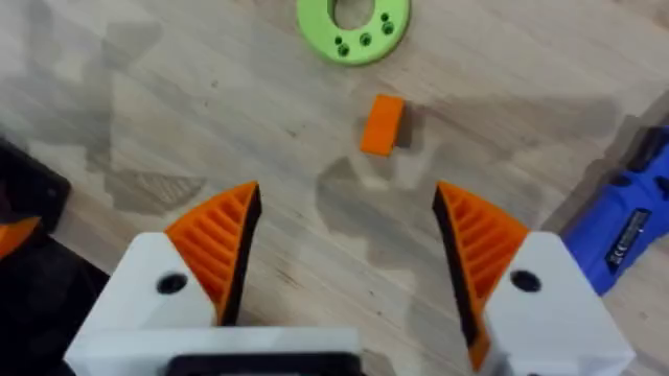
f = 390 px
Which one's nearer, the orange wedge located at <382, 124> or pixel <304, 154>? The closer one is the orange wedge located at <382, 124>.
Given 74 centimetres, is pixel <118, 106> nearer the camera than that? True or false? True
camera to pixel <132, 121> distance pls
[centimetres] Its depth is about 37.2 centimetres.
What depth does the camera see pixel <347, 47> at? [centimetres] About 31.8 centimetres.
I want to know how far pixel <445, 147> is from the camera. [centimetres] 32.5 centimetres or so.
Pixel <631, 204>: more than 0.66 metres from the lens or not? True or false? False
